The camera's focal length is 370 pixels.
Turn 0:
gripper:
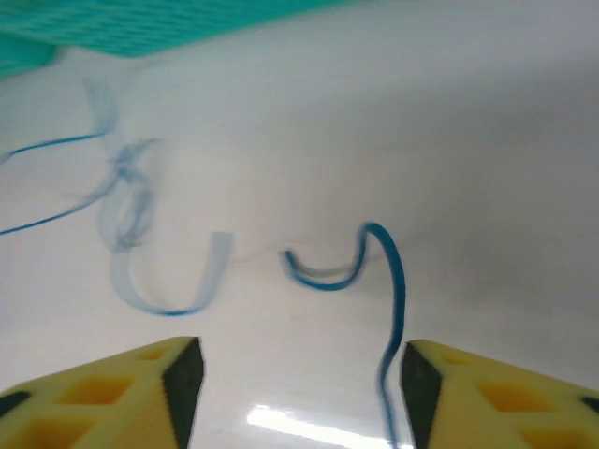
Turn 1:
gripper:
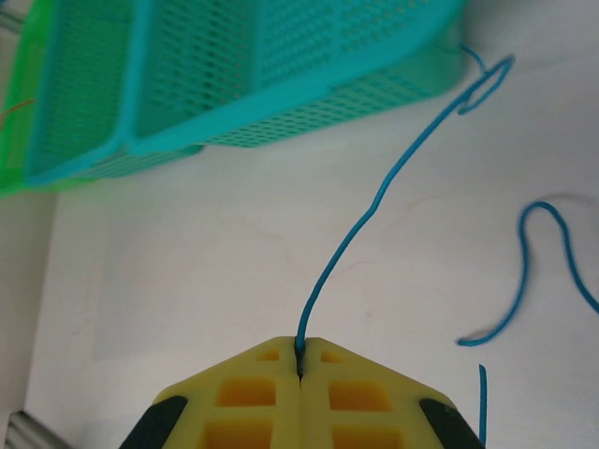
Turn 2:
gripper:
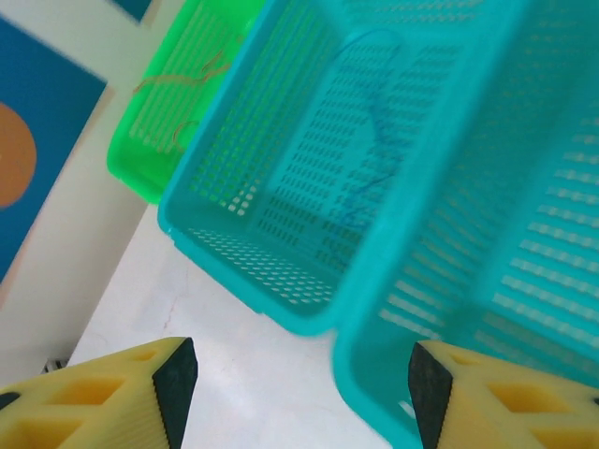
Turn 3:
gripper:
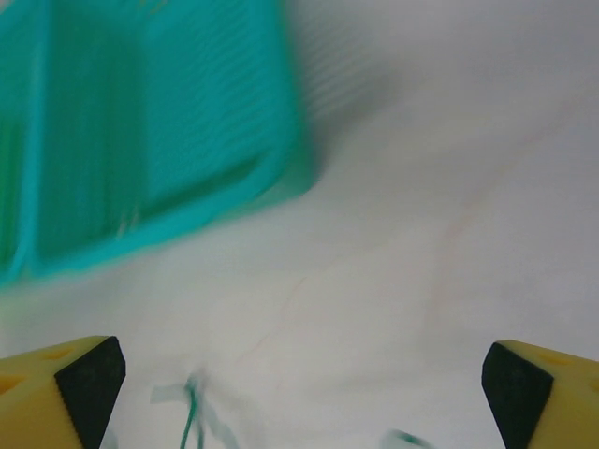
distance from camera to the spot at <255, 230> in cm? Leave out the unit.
31.9
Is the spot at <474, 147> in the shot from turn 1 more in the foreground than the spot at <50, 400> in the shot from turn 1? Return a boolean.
true
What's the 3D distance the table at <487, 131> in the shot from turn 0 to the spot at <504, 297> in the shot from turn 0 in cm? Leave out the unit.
6.1
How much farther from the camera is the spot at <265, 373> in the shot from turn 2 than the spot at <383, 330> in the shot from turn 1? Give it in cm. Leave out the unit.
14.1
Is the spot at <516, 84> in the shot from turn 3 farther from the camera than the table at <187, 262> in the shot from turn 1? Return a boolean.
false
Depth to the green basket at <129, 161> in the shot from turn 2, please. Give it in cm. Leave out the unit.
56.3
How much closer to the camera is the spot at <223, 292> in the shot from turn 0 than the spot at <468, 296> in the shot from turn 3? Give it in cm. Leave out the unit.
4.2
